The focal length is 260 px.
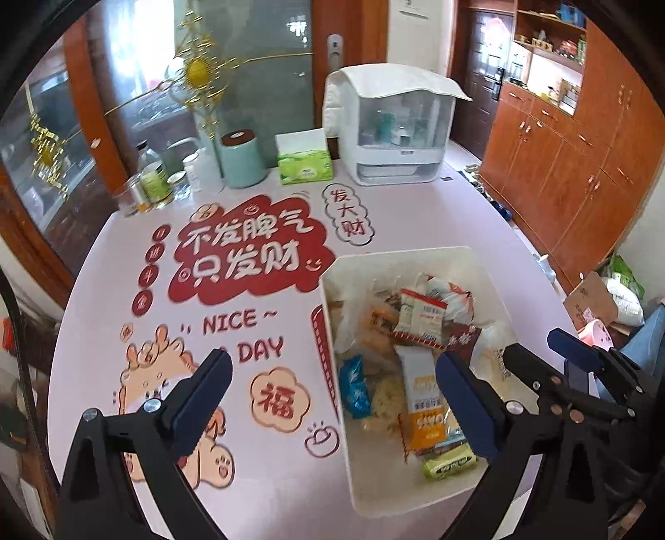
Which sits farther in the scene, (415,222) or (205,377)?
(415,222)

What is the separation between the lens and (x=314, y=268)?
1.441ft

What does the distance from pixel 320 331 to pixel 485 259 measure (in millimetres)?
363

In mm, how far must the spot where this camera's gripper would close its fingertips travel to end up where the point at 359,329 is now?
164

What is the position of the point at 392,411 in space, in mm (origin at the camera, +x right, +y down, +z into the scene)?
(72, 153, 270)

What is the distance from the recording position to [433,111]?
45.5cm

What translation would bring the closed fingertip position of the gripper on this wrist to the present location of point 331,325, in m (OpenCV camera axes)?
(0.001, 0.018, 0.172)

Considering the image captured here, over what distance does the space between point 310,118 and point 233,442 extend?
0.752 meters

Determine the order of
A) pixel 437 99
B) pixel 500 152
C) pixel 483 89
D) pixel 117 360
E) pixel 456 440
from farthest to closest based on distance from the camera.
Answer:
pixel 483 89 > pixel 500 152 > pixel 437 99 > pixel 117 360 > pixel 456 440

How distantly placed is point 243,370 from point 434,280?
30.0cm

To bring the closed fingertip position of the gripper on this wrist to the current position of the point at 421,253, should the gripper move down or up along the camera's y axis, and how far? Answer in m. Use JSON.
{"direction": "up", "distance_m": 0.075}

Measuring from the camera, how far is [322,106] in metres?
0.568

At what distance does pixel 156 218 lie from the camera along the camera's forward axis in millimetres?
551

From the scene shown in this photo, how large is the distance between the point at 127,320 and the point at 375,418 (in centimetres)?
46.0

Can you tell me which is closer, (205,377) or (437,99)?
(205,377)

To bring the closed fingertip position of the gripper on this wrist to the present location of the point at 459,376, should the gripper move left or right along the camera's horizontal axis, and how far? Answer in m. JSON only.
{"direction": "right", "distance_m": 0.051}

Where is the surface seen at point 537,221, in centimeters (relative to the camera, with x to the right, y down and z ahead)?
(154.6, -45.4, 141.1)

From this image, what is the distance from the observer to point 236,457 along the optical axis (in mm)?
256

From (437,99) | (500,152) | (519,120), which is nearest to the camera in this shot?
(437,99)

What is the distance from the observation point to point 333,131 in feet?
1.895

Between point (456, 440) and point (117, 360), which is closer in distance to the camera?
point (456, 440)

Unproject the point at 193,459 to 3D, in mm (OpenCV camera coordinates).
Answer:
(-186, 240, 246)

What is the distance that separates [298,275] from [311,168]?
11.74 inches

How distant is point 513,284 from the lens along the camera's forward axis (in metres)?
0.417

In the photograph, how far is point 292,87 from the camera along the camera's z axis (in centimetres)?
52.1

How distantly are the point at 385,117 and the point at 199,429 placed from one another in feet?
1.936

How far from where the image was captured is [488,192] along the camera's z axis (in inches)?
72.87
